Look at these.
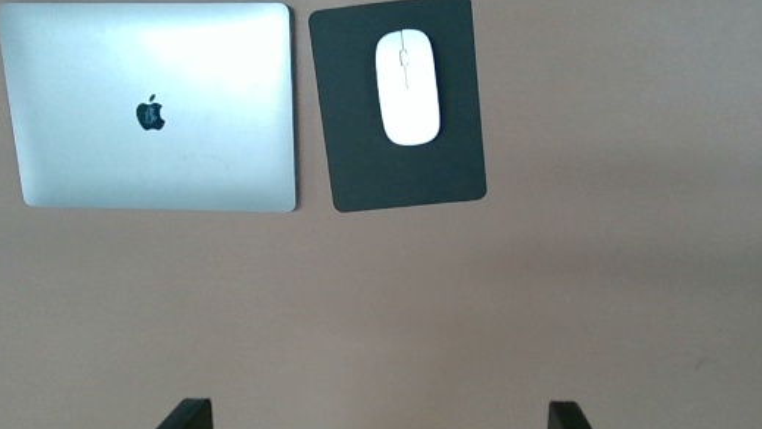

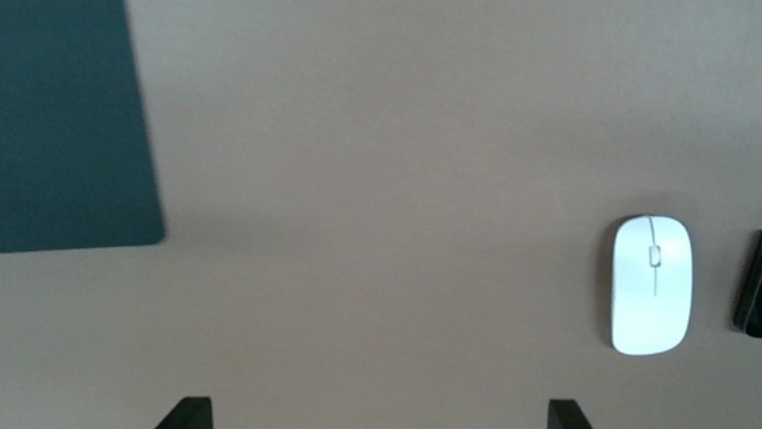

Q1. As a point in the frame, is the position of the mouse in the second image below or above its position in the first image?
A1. below

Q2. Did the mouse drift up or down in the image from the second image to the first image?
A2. up

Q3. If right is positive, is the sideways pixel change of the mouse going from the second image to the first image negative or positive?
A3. negative

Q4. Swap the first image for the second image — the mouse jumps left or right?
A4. right

